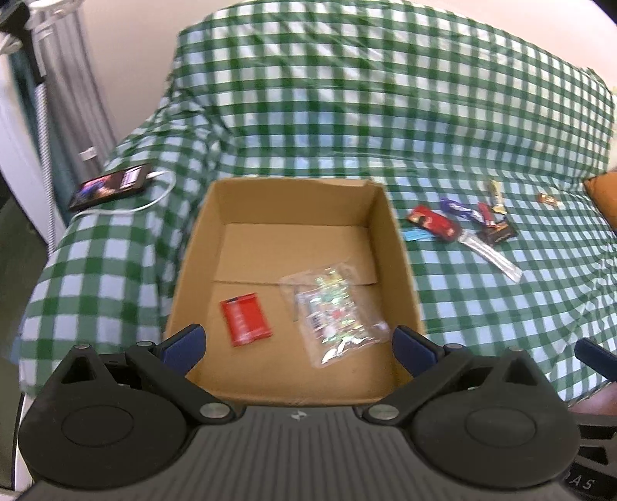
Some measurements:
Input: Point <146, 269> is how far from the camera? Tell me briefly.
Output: It's 36.8 centimetres away.
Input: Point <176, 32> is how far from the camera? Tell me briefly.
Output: It's 60.5 centimetres away.
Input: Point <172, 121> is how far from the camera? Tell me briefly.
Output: It's 55.9 centimetres away.
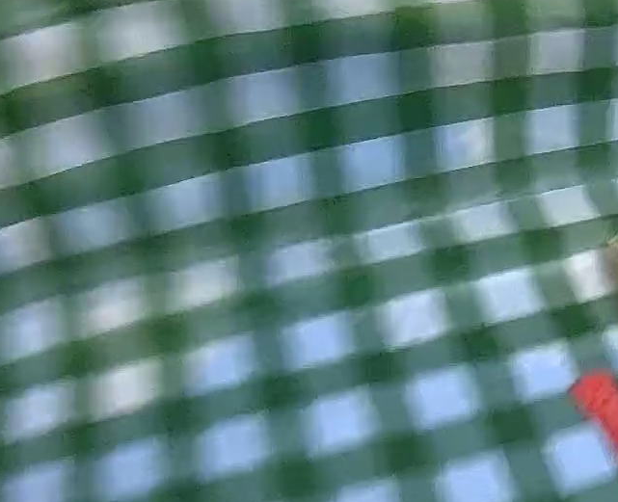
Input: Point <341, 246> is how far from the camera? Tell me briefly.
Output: It's 46.6 centimetres away.
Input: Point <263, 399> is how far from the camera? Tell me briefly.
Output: It's 41.4 centimetres away.
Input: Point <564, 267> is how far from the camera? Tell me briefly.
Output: It's 44.5 centimetres away.
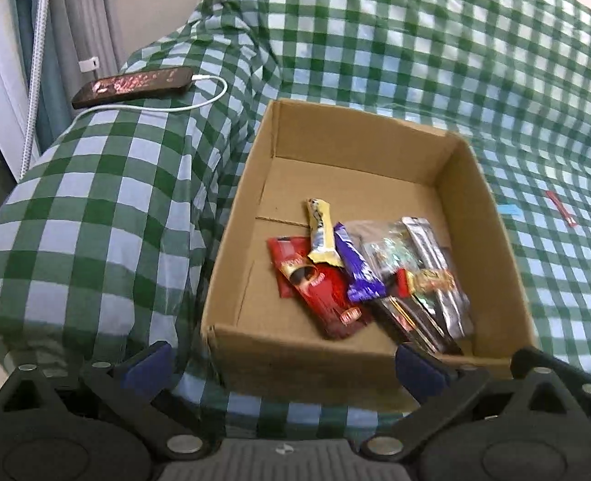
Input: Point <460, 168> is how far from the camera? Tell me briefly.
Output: It's 44.6 centimetres away.
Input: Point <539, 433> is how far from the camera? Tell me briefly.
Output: It's 5.0 centimetres away.
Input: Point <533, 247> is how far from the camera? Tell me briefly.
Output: It's 49.5 centimetres away.
